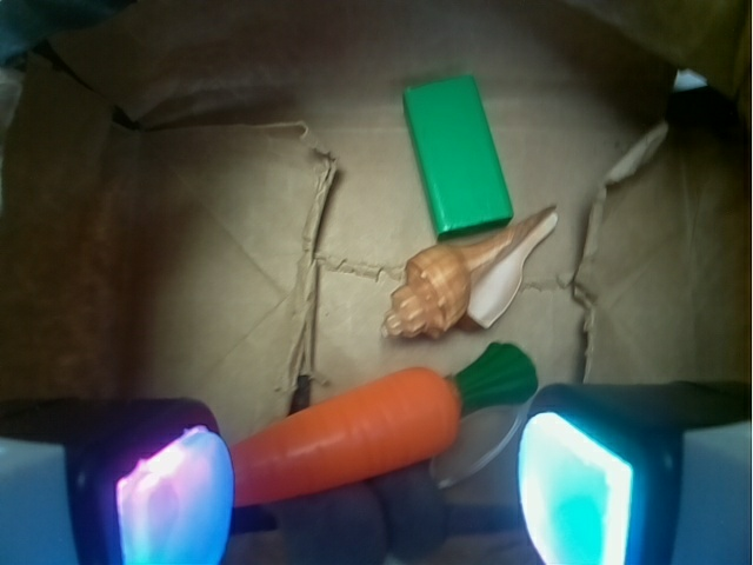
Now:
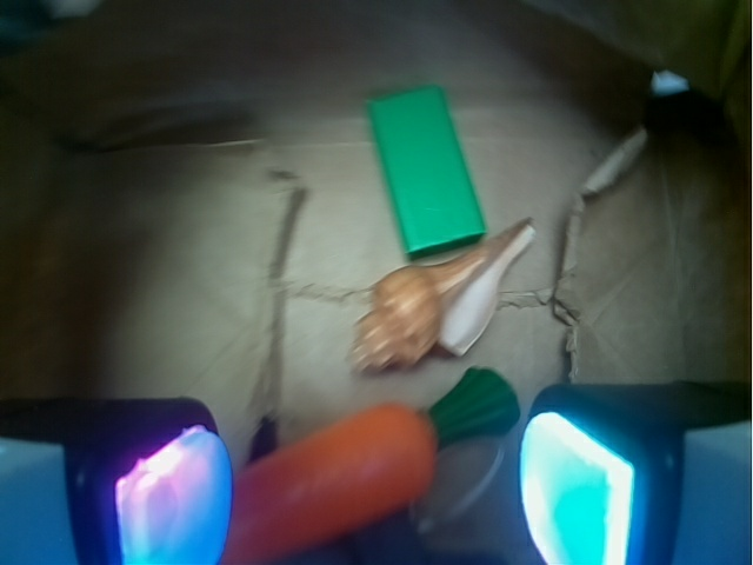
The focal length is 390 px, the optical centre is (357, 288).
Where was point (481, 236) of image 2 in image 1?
[508, 219]
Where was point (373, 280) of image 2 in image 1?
[405, 258]
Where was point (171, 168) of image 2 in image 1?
[217, 147]
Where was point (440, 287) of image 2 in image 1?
[469, 264]
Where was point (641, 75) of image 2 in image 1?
[665, 71]
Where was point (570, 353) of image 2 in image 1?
[586, 333]
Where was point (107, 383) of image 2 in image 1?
[154, 344]
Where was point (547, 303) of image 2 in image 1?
[567, 286]
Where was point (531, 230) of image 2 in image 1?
[554, 216]
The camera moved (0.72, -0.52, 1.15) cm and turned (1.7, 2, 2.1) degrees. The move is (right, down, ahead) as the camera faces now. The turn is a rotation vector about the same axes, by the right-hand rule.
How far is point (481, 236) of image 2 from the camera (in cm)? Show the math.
Same point in image 1: (508, 219)
Lens distortion: small
Without the rotation = (508, 219) rotated by (-1.7, -2, -2.1) degrees = (489, 227)
Shift in y = 227 - 236 = -9 px, too small to triangulate
Depth by eye ~ 13.8 cm
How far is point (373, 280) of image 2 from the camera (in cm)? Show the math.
Same point in image 1: (405, 258)
Lens distortion: small
Without the rotation = (405, 258) rotated by (-1.7, -2, -2.1) degrees = (390, 268)
Shift in x = 390 - 373 = 17 px
Pixels from centre = 390 - 357 = 33 px
Depth = (focal length * move right - pixels from centre * move ahead) / shift = (390 * 0.72 - 33 * 1.15) / 17 = (280.8 - 37.95) / 17 = 242.85 / 17 = 14.3 cm
